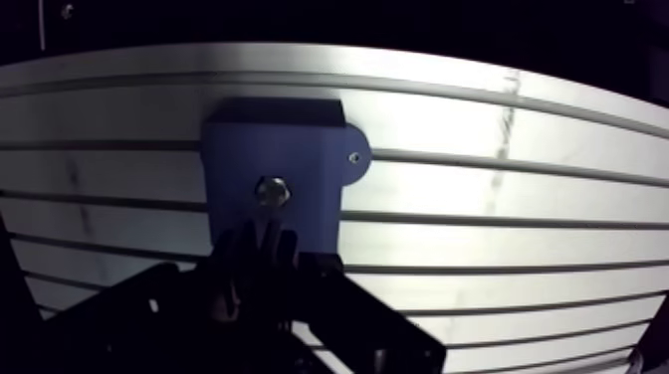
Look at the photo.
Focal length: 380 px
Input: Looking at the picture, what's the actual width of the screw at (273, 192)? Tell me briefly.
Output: The estimated width of the screw at (273, 192) is 1.8 cm.
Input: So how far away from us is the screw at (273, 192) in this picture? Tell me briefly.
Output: The distance from the camera to the screw at (273, 192) is 19.9 cm.
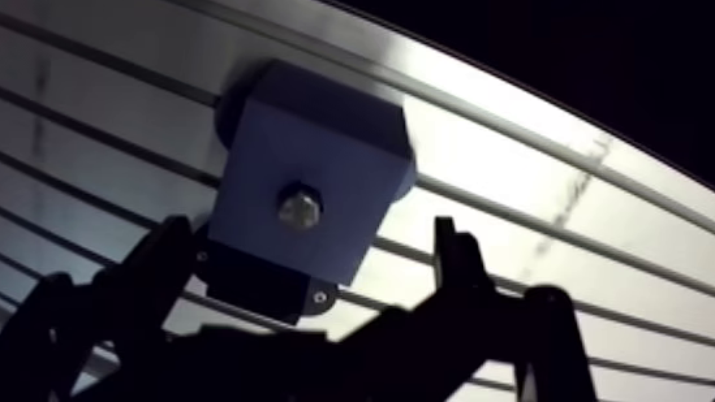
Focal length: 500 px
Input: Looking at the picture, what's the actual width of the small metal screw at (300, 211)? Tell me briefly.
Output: The estimated width of the small metal screw at (300, 211) is 1.9 cm.
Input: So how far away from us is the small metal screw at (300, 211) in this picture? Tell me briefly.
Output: The distance from the camera to the small metal screw at (300, 211) is 21.3 cm.
